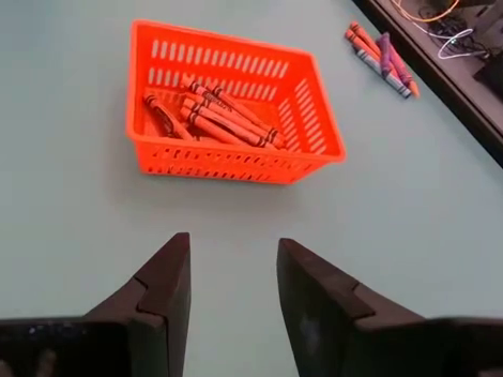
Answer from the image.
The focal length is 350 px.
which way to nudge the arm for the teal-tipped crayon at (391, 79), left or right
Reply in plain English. Compared with the jaws, the teal-tipped crayon at (391, 79) is off to the right.
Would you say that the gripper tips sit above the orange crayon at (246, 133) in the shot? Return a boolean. False.
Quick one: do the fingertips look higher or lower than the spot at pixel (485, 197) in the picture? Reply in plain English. In the picture, the fingertips appear lower than the spot at pixel (485, 197).
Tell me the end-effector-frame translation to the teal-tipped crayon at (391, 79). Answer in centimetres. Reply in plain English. In the tool frame, the offset from the fingertips to the teal-tipped crayon at (391, 79) is 20.1 cm right, 3.9 cm up and 31.7 cm forward.
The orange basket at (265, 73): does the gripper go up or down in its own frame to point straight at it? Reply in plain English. To aim directly at the orange basket at (265, 73), the end effector must shift, in its own frame, up.
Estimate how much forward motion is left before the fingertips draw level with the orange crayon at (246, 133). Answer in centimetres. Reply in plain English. Along the tool axis, the orange crayon at (246, 133) sits beyond the tool tip by 18.1 cm.
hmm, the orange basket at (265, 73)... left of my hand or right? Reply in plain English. To bring the tool in line with the orange basket at (265, 73), nudge it right.
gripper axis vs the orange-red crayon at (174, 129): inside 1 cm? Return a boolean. False
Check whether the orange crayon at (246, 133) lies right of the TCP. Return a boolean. True
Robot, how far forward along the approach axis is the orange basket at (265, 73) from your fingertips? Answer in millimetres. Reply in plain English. The forward offset of the orange basket at (265, 73) from the gripper's fingertips along the gripper's pointing direction is 220 mm.
